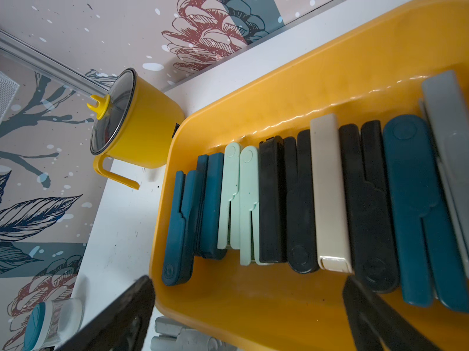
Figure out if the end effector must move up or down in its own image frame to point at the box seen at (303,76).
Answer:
up
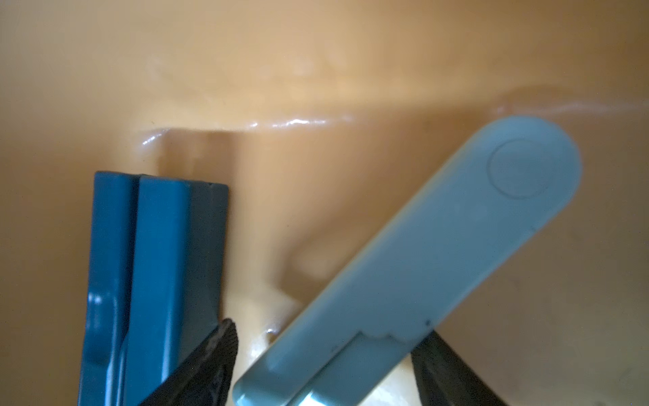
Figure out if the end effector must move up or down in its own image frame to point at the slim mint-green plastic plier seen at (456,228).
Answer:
up
